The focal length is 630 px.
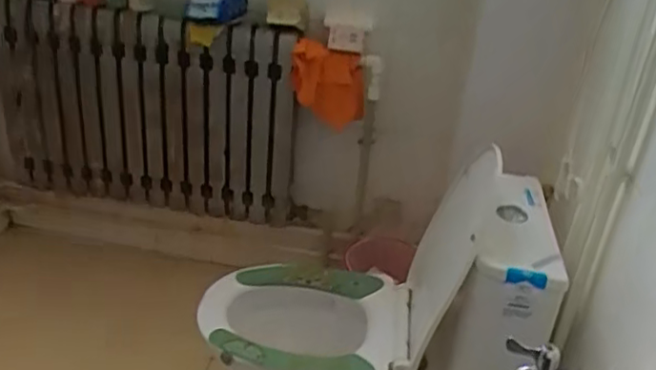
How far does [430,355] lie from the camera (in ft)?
3.91

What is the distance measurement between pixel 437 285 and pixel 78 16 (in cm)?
107.4

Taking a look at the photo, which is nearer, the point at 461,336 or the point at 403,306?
the point at 461,336

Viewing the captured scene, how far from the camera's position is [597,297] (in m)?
1.10

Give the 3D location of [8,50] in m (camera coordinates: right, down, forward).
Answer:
(-0.860, -0.363, 1.690)

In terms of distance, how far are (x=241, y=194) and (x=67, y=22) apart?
674mm

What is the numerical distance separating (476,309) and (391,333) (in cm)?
27.5

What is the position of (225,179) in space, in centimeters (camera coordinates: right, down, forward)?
(-30.4, -1.6, 186.5)

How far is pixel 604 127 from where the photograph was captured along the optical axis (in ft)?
3.51

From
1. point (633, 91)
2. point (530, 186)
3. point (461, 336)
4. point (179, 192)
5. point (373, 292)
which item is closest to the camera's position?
point (633, 91)

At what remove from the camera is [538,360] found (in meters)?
0.81

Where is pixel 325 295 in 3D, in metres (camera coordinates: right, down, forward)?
(-0.006, 0.255, 1.458)

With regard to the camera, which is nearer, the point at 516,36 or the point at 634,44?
the point at 634,44

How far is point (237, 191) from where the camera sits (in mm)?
1907

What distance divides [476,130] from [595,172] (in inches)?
14.04

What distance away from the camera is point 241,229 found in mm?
1967

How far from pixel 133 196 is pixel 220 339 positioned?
746 mm

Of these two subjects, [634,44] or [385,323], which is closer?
[634,44]

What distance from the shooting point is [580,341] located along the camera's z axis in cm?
113.2

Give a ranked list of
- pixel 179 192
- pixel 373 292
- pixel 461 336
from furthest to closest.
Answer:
pixel 179 192 → pixel 373 292 → pixel 461 336

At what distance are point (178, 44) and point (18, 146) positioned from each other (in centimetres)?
67.2

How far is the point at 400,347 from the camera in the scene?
1.32 meters

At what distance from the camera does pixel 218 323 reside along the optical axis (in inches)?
55.90
